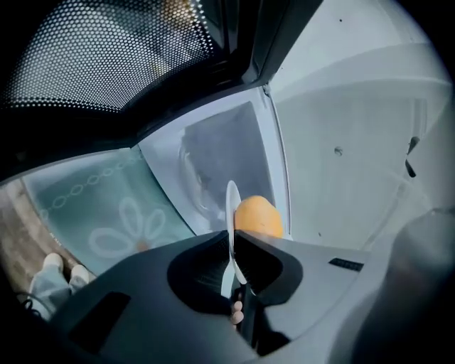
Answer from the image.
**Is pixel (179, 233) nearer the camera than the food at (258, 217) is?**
No

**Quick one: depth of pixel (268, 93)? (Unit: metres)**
~0.125 metres

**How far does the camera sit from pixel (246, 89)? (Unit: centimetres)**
~12.2 centimetres

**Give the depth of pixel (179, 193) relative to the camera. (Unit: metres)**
~0.206 metres

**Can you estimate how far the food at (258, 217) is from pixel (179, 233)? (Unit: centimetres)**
~20.0 centimetres

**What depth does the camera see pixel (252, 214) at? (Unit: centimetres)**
~11.3 centimetres

